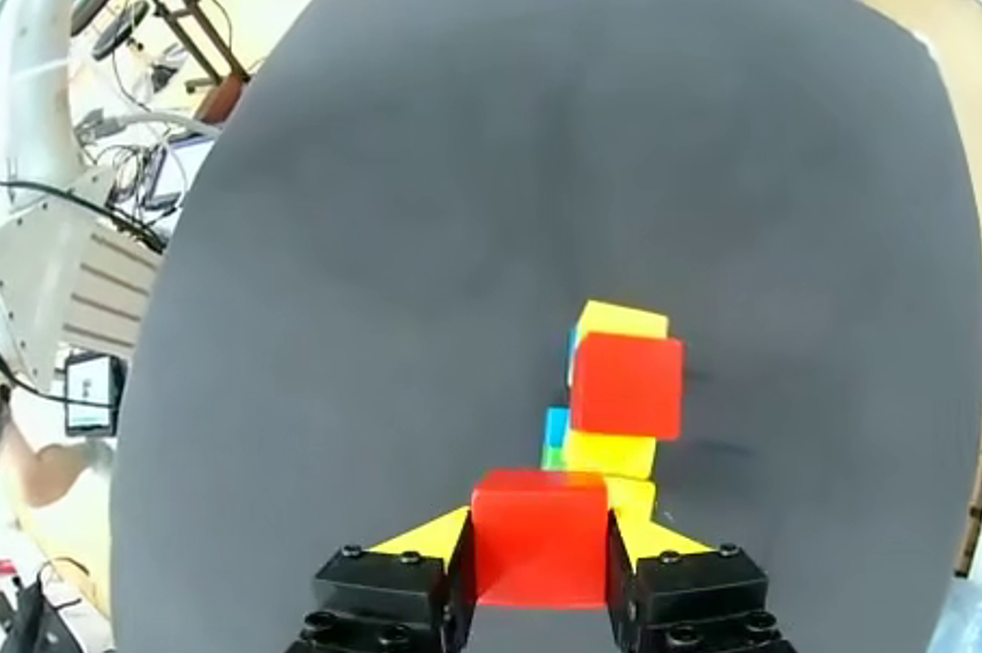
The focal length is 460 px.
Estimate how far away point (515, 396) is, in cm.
24.5
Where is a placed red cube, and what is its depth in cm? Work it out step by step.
Position in the image: (626, 379)
Endpoints: (574, 381), (682, 389)
Size in pixels = √((682 - 574)² + (389 - 381)²) = 108 px
Actual size ≈ 3.2 cm
Distance from the camera = focal length × actual size / size in pixels = 460 × 3.2 / 108 = 13.6 cm
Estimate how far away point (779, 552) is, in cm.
23.5
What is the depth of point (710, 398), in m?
0.249
